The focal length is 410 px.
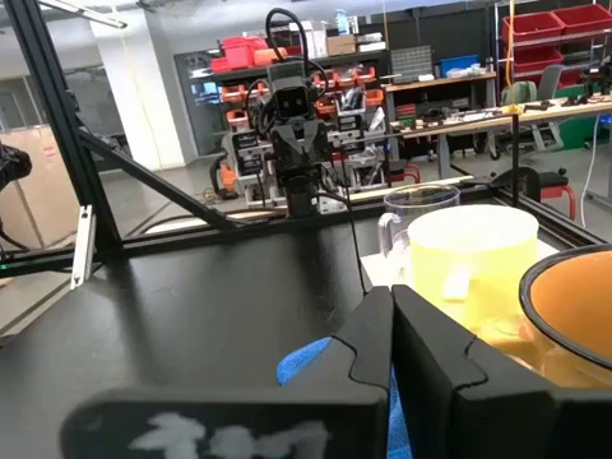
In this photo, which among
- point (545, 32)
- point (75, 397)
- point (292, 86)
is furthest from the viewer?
point (545, 32)

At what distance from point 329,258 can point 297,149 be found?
0.546 feet

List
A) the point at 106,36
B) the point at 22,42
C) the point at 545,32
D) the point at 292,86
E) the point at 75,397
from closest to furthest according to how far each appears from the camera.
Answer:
the point at 75,397
the point at 292,86
the point at 22,42
the point at 545,32
the point at 106,36

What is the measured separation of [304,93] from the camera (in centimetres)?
57.8

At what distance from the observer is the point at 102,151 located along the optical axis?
29.50 inches

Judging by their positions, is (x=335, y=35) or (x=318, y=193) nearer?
(x=318, y=193)

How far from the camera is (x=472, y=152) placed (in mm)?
4378

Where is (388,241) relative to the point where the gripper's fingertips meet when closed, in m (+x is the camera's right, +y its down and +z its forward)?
(0.057, -0.007, 0.281)

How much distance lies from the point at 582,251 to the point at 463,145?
181.67 inches

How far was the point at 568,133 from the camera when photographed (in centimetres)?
331.9

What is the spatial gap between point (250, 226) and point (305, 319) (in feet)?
1.146

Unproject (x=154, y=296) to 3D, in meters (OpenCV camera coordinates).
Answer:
(-0.212, 0.095, 0.610)

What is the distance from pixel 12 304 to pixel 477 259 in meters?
3.520

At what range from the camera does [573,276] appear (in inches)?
7.95

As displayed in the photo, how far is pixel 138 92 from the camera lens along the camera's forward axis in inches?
194.64

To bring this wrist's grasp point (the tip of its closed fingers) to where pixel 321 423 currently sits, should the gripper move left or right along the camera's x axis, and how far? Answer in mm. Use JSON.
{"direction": "left", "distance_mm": 21}

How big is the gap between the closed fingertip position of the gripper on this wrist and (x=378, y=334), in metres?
0.035

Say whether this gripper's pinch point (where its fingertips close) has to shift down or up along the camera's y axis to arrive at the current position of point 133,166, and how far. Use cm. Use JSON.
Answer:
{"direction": "up", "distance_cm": 13.0}

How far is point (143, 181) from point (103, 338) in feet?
1.088

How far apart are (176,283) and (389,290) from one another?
58.6 centimetres

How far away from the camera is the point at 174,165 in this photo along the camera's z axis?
514.9 cm

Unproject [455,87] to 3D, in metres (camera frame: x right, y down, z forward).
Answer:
(1.391, -1.318, 3.693)

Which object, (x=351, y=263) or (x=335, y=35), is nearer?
(x=351, y=263)

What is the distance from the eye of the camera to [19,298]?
10.171ft

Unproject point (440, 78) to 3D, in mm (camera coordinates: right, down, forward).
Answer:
(1199, -1343, 3558)

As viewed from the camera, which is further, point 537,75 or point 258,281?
point 537,75

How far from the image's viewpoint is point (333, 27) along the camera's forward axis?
2.366 meters
